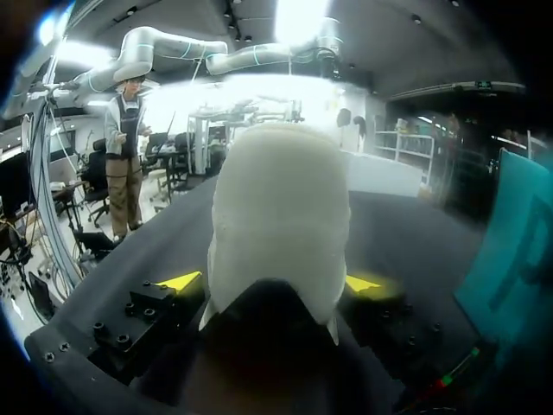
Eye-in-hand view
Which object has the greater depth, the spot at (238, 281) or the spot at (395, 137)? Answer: the spot at (395, 137)
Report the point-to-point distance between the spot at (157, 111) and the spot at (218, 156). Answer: 2.474m
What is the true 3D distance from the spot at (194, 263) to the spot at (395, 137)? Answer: 4.984m
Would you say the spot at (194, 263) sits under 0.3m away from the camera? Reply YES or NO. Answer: YES
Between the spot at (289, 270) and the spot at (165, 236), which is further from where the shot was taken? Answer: the spot at (165, 236)
